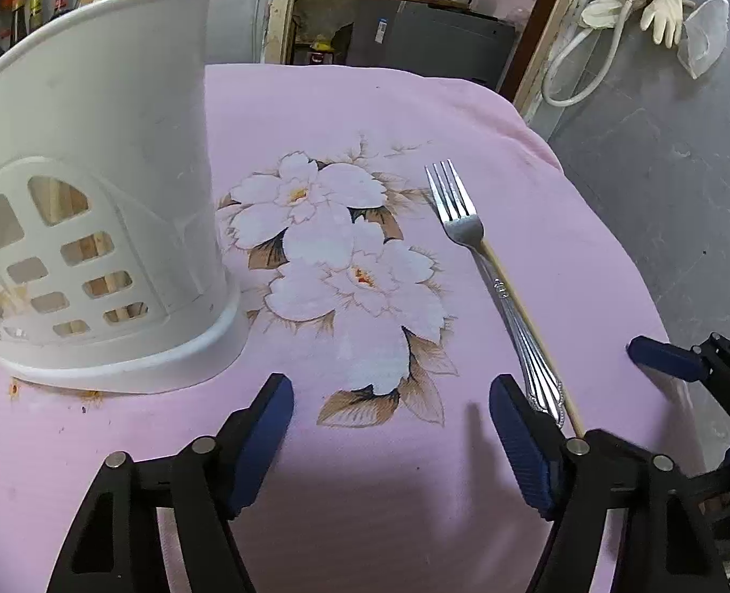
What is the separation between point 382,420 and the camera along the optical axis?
12.4 centimetres

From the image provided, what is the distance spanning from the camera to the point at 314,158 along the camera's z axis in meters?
0.22

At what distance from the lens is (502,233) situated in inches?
8.34

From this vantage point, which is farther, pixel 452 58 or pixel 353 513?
pixel 452 58

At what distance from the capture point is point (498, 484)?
11.4 centimetres

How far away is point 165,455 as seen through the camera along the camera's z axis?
0.325ft

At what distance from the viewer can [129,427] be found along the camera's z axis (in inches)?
3.98

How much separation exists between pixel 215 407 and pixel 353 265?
95 millimetres

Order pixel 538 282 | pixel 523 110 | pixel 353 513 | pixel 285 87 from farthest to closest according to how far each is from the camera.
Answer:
pixel 523 110, pixel 285 87, pixel 538 282, pixel 353 513

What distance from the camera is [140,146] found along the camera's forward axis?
2.05 inches

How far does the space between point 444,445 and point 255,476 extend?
0.08 metres

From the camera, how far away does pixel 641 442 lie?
12.8 centimetres

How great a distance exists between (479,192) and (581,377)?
0.16 m

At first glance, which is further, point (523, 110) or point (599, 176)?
point (523, 110)

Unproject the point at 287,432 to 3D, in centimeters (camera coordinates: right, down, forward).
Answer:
(-3.0, 5.1, 11.5)

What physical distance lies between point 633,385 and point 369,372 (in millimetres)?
170

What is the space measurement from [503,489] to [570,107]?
1.05m

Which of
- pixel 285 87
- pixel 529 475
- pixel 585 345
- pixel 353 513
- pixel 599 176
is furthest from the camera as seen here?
pixel 599 176

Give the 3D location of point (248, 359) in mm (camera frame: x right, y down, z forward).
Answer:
(-49, 26, 130)

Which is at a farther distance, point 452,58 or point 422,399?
point 452,58

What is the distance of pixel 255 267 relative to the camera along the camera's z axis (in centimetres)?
15.7

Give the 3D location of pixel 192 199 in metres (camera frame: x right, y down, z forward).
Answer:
(-0.046, -0.025, 0.076)

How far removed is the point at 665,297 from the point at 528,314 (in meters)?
0.69
